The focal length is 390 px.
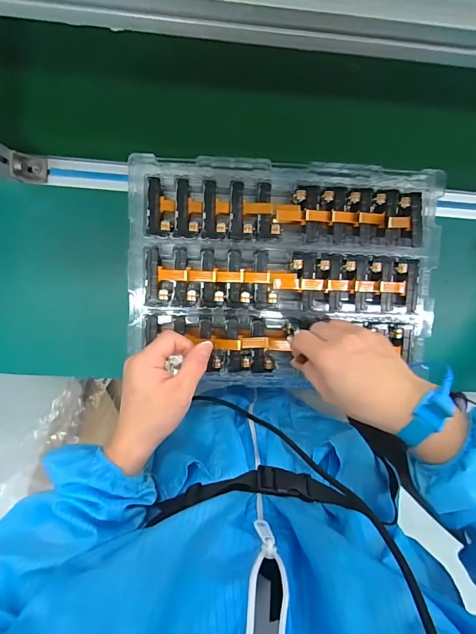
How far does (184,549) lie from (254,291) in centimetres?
29.0

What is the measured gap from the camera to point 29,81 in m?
0.57

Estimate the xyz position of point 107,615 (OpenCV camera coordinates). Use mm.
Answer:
(-82, 187, 245)

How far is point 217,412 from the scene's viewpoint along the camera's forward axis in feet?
1.70

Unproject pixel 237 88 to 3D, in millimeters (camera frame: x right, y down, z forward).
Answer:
(-1, -441, 754)

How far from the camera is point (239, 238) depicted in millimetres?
478

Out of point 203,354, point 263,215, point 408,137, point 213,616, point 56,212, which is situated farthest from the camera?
point 408,137

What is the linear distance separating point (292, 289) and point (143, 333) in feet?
0.63

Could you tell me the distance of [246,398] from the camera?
570 millimetres

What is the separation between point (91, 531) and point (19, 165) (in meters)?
0.51

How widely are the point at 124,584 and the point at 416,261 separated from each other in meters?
0.46

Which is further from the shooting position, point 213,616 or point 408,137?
point 408,137

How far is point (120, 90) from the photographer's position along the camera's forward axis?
66.3cm

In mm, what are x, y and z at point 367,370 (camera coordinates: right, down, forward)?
(128, 53, 386)

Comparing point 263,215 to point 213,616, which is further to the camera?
point 263,215

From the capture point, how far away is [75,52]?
23.30 inches

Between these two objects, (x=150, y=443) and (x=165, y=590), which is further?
(x=150, y=443)

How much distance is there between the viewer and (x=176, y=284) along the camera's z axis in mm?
482

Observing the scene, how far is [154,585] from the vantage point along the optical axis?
0.26 meters

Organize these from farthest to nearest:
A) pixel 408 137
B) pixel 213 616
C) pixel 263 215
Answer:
pixel 408 137 → pixel 263 215 → pixel 213 616

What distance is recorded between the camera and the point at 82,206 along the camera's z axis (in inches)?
26.47

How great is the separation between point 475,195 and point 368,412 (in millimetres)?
497

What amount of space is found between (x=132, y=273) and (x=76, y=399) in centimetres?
73.9
